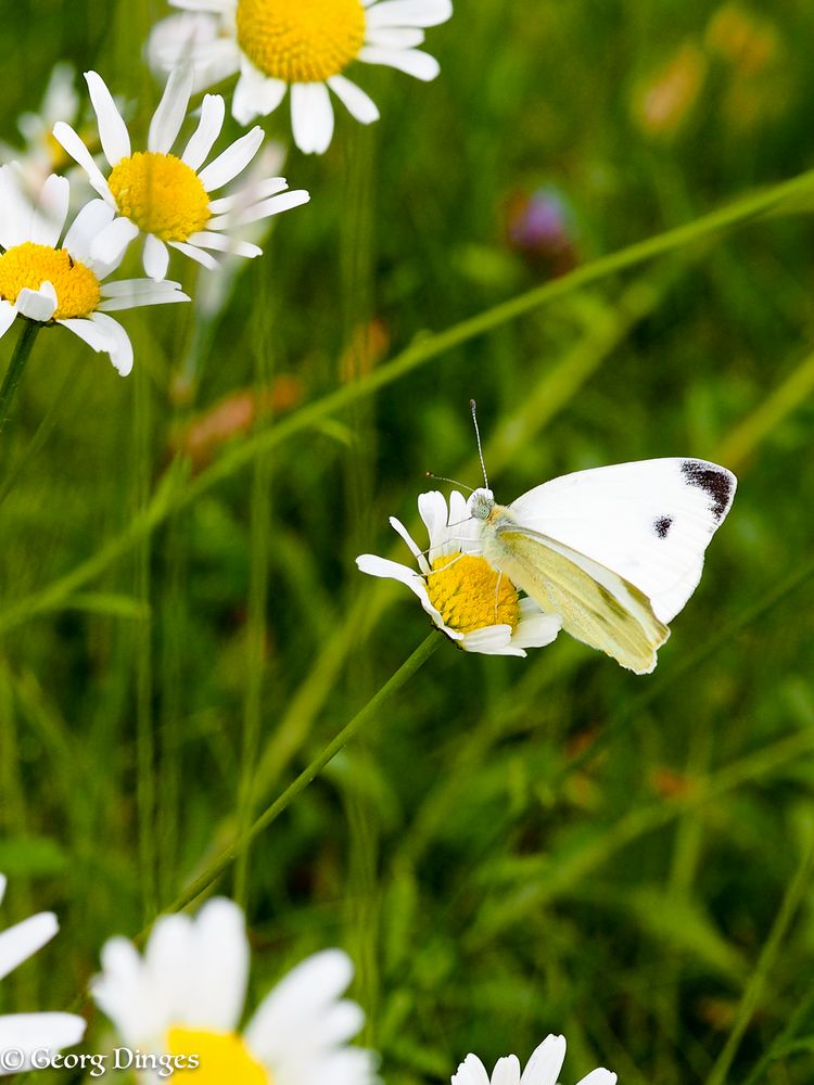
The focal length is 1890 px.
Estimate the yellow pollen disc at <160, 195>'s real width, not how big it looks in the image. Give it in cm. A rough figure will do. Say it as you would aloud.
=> one centimetre
